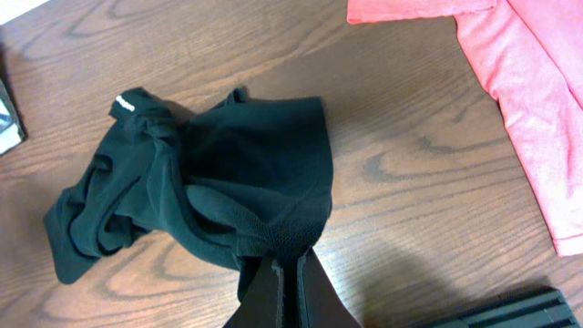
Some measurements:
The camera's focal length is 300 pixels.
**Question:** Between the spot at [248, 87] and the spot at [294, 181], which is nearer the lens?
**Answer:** the spot at [294, 181]

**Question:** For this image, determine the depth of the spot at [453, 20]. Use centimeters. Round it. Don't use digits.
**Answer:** forty-one centimetres

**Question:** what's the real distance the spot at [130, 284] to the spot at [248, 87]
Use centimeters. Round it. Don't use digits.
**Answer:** thirty-four centimetres

